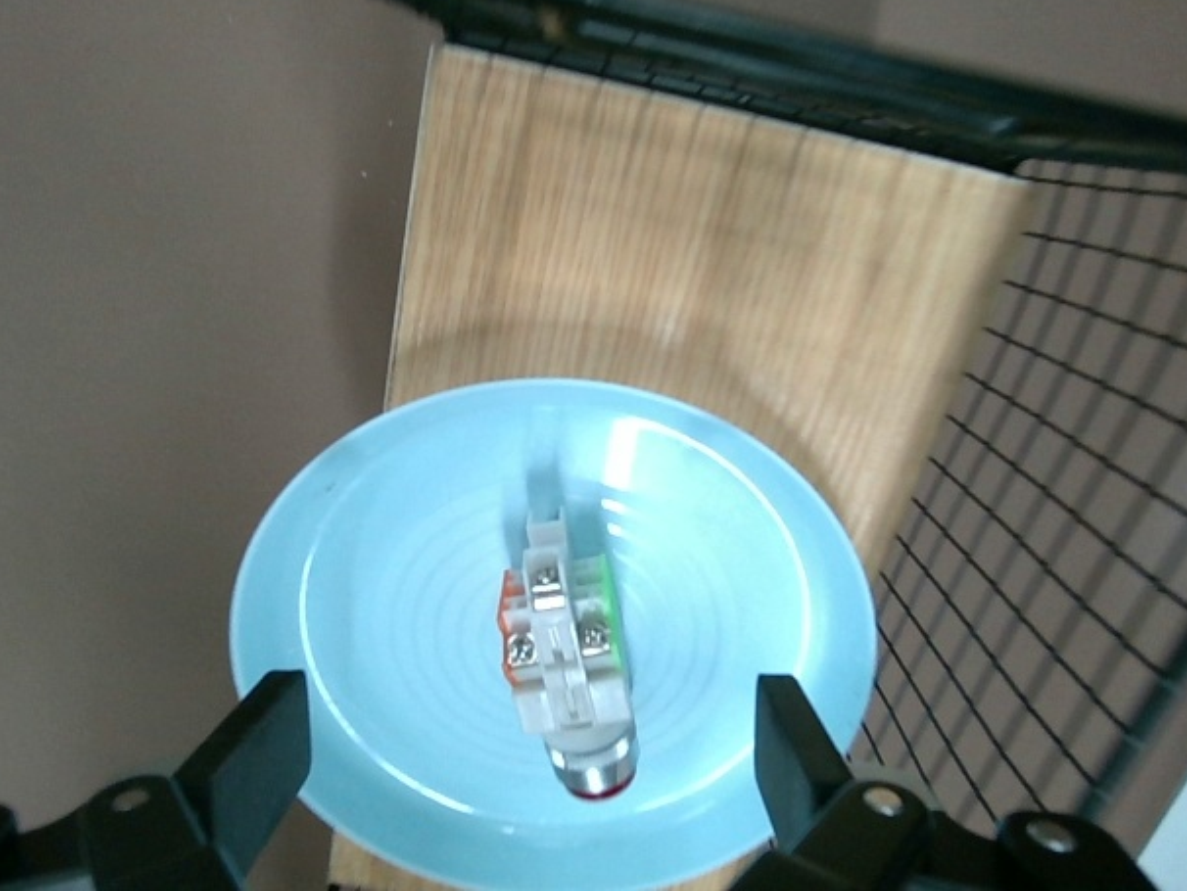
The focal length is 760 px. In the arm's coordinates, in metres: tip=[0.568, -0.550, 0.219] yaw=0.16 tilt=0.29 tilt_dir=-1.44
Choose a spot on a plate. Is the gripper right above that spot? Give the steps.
Plate: pixel (367, 588)
Where the gripper would land: (540, 631)
Error right in the picture ≈ -0.053 m
Error up in the picture ≈ -0.006 m (as if seen from straight overhead; perspective puts the point's pixel above the landing spot)
Picture right, in the arm's axes = (cos(yaw), sin(yaw)) = (cos(0.16), sin(0.16)) = (0.987, 0.159)
Picture up, in the arm's axes = (-sin(yaw), cos(yaw)) = (-0.159, 0.987)
Move = error right * picture right + error up * picture up = -0.053 * (0.987, 0.159) + (-0.006) * (-0.159, 0.987) = (-0.051, -0.014) m
Target = tip + move = (0.568, -0.550) + (-0.051, -0.014) = (0.517, -0.564) m
Length of the move = sqrt((-0.051)^2 + (-0.014)^2) = 0.053 m
Lined up (within 0.02 m)? 0.053 >= 0.02, so no
